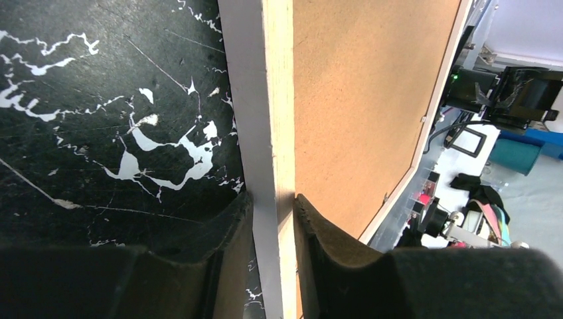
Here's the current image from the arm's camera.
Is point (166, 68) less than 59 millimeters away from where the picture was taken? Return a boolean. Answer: False
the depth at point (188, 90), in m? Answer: Close to 0.099 meters.
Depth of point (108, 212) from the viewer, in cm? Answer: The camera is 9.3 centimeters from point (108, 212).
